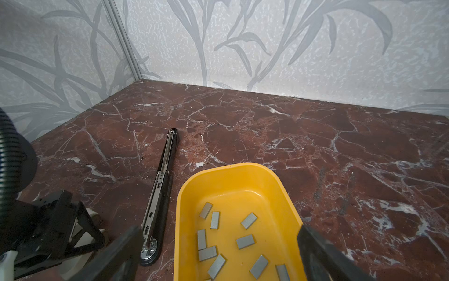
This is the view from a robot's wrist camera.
The gripper must shift which way to line up with the stapler, left or right?
Answer:
Should be left.
How far is the stapler in front of your fingers, counting only the gripper's forward direction?
Answer:
Roughly 16.0 cm.
